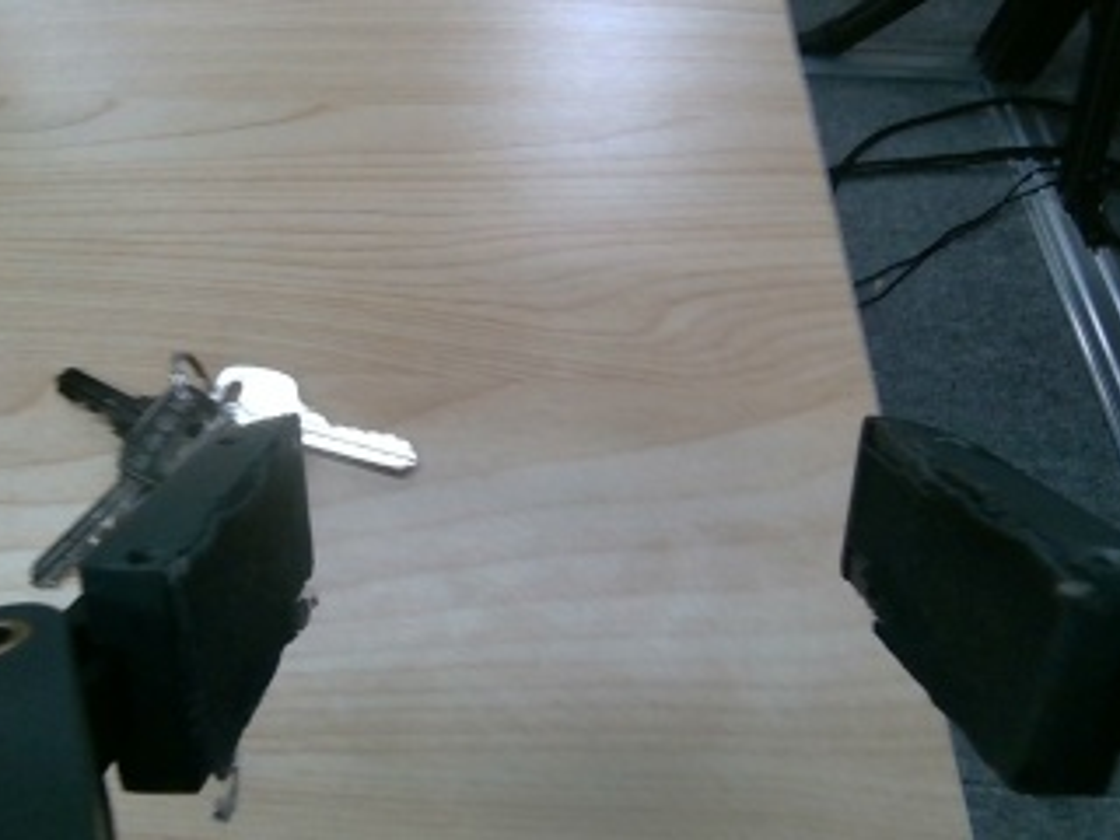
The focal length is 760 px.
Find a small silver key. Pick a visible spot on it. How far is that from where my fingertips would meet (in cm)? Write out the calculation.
Where the fingertips would meet: at (576, 463), depth ~ 11.2 cm
Small silver key: at (267, 397), depth ~ 17.9 cm
Forward = object depth - fingertip depth = 17.9 - 11.2 = 6.7 cm
Right of the fingertips ~ -6.7 cm
Down from the fingertips ~ -1.2 cm
Straight-line distance = sqrt(forward**2 + right**2 + down**2) = sqrt(6.7**2 + (-6.7)**2 + (-1.2)**2) = 9.6 cm
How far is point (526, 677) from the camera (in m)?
0.15
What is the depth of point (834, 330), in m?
0.19
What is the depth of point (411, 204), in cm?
21.1
